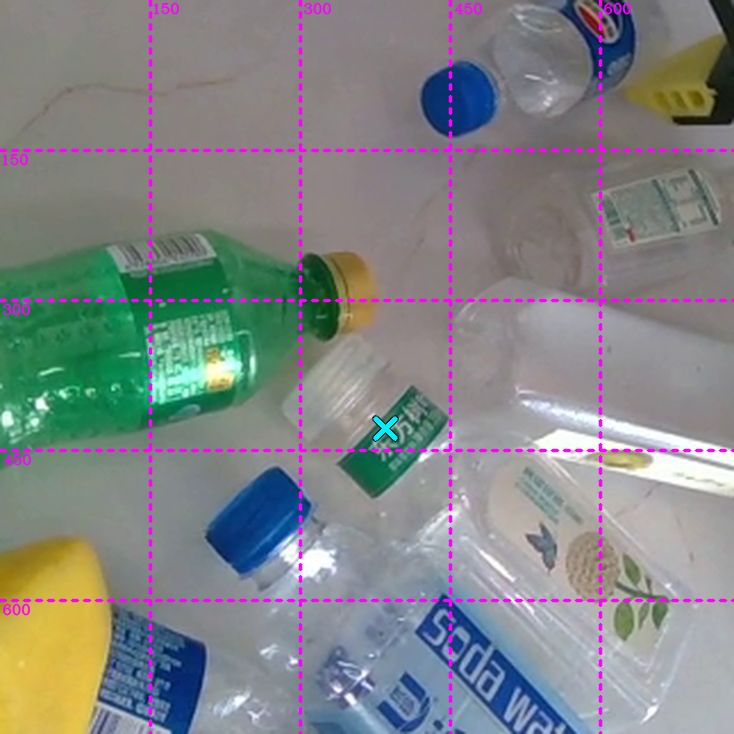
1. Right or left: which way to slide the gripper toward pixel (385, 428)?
Left.
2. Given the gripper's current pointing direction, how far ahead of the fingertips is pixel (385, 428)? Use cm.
~18.4 centimeters.
